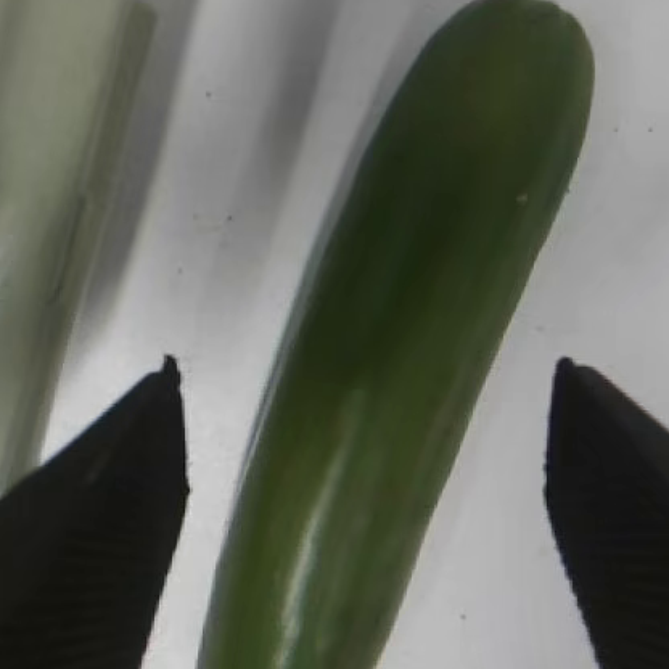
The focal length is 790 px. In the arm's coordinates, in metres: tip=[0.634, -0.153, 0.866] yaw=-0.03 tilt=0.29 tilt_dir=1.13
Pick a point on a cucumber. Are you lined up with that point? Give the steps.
Cucumber: at (422, 319)
Going straight down, the gripper lands at: (350, 372)
Offset right in the picture ≈ 0.013 m
Offset up in the picture ≈ 0.009 m
Picture right, in the arm's axes = (cos(yaw), sin(yaw)) = (cos(-0.03), sin(-0.03)) = (1.000, -0.030)
Picture up, in the arm's axes = (-sin(yaw), cos(yaw)) = (0.030, 1.000)
Move = offset right × picture right + offset up × picture up = 0.013 × (1.000, -0.030) + 0.009 × (0.030, 1.000) = (0.013, 0.009) m
Goal = tip + move = (0.634, -0.153) + (0.013, 0.009) = (0.647, -0.144) m
Distance to move = √(0.013² + 0.009²) = 0.016 m
Lined up (within 0.02 m)? 0.016 < 0.02, so yes
